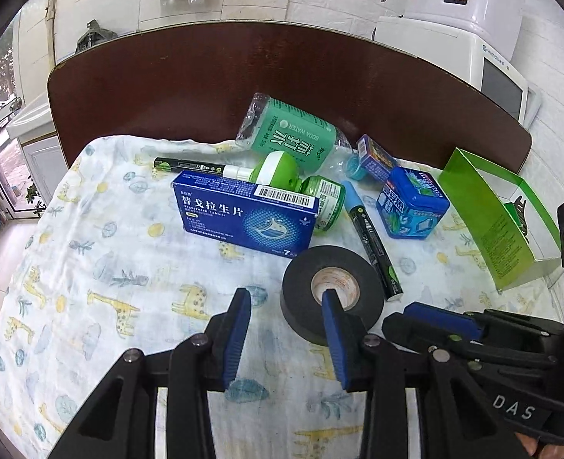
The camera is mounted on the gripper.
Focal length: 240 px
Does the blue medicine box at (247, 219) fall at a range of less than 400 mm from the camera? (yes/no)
yes

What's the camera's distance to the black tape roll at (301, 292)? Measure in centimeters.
It's 14.9 cm away.

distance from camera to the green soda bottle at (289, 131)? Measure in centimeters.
Depth: 20.6 cm.

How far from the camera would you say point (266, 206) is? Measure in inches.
That's 5.9 in.

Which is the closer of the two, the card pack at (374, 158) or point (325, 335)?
That's point (325, 335).

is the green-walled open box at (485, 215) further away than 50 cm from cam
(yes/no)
no

